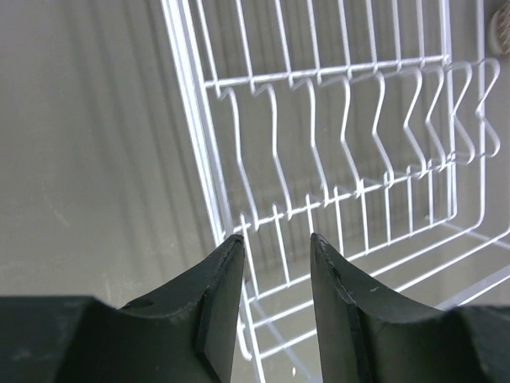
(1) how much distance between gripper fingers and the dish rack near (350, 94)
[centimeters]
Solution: 21.1
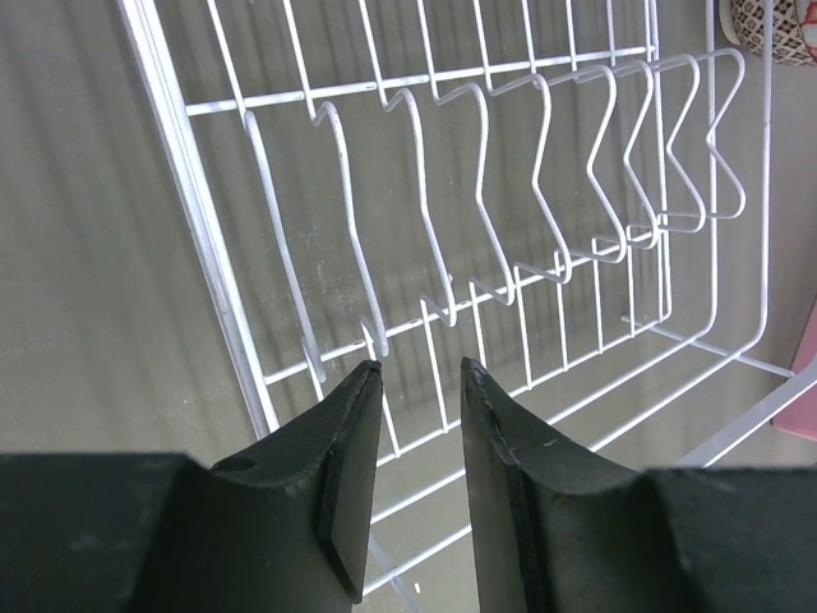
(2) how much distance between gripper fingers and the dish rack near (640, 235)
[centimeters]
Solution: 26.1
